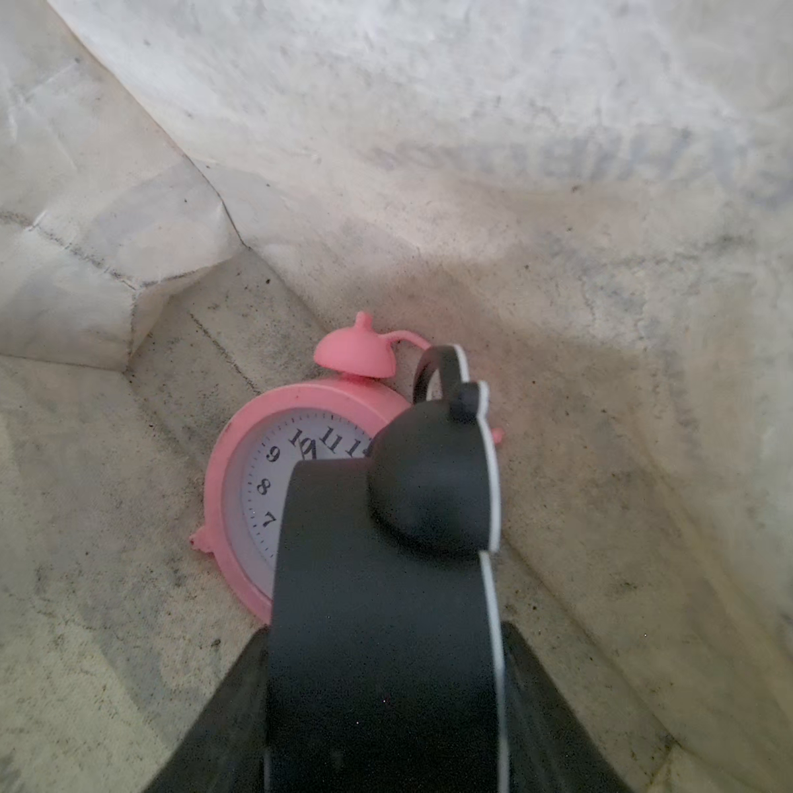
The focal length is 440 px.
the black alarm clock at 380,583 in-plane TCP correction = Left 0 cm / up 2 cm.
